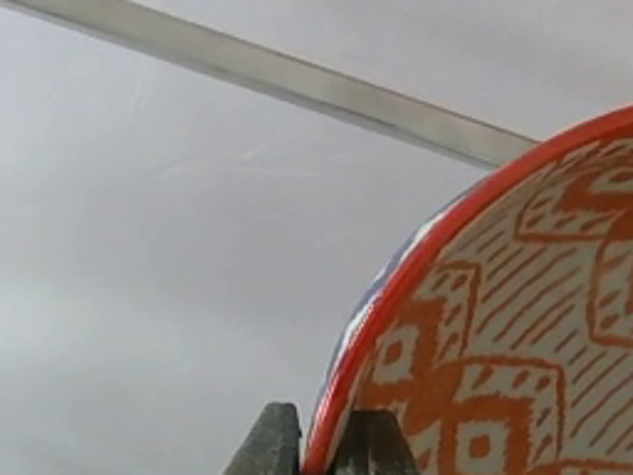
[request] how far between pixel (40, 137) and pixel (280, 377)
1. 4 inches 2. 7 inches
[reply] 2.
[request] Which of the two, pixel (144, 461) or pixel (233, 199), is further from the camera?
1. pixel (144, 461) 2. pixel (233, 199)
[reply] 1.
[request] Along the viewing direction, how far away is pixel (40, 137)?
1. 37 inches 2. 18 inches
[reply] 2.
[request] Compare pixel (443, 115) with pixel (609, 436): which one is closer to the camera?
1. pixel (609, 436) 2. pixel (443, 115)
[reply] 1.
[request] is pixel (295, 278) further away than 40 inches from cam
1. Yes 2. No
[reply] 2.
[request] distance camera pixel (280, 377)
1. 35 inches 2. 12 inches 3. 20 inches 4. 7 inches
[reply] 3.
